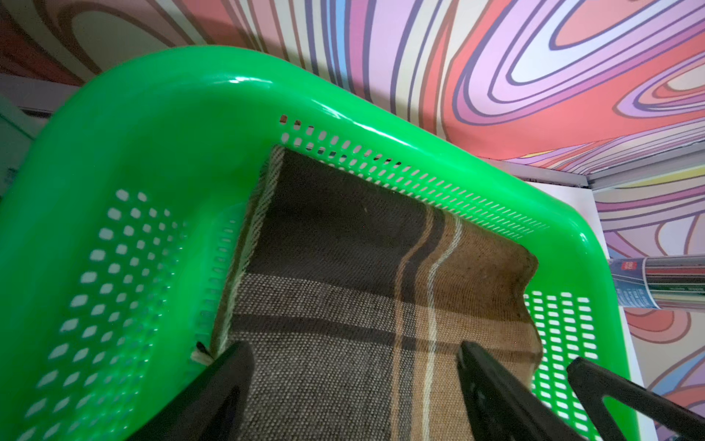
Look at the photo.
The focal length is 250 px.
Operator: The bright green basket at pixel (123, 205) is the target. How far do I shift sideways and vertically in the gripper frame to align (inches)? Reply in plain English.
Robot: Go 3 in to the left and 2 in up.
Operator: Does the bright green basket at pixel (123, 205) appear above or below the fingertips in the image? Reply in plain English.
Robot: The bright green basket at pixel (123, 205) appears above the fingertips in the image.
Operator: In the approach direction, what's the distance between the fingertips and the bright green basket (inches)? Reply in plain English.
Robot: Roughly 1 in.
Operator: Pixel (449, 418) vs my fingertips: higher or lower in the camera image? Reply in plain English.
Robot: In the camera image, pixel (449, 418) appears lower than the fingertips.
